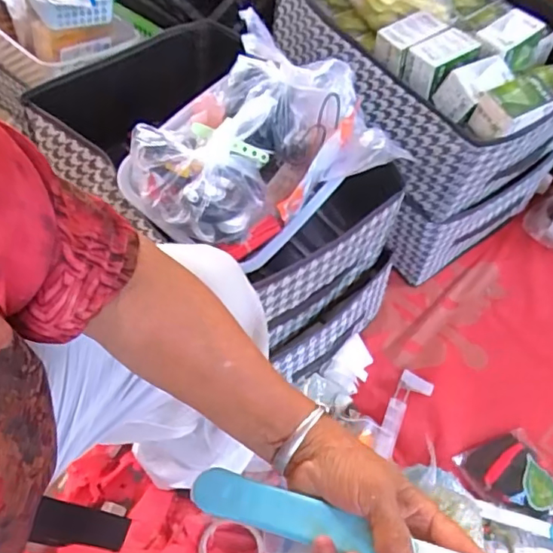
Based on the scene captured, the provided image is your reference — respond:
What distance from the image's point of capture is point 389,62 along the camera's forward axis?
761 millimetres

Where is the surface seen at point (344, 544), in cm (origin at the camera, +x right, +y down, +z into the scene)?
(4.1, 15.9, 30.5)

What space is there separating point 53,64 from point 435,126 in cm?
58.6

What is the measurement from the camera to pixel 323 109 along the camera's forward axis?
0.697 meters

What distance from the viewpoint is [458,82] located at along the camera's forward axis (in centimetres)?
70.6

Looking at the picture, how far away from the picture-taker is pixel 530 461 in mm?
779

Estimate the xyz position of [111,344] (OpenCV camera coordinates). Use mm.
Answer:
(-118, 50, 386)

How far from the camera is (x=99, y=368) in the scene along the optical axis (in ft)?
1.340

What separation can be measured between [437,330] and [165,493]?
51.8cm

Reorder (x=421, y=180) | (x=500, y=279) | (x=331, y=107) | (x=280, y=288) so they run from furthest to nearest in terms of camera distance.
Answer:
(x=500, y=279), (x=421, y=180), (x=331, y=107), (x=280, y=288)

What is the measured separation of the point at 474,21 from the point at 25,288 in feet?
2.583

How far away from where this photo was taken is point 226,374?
356 millimetres

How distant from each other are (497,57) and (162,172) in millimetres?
450

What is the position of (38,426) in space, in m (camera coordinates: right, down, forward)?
(-0.139, 0.088, 0.306)

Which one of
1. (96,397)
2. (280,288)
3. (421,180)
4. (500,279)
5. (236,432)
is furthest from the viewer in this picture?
(500,279)

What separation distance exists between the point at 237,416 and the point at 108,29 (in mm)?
766

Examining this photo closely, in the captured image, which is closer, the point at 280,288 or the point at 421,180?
the point at 280,288

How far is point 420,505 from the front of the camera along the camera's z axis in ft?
1.043

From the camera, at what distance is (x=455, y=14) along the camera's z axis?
0.880m

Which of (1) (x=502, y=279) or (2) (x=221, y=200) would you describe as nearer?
(2) (x=221, y=200)

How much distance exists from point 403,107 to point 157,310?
51.7 cm

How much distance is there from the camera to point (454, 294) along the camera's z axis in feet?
3.158

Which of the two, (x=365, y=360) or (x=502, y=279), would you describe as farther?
(x=502, y=279)
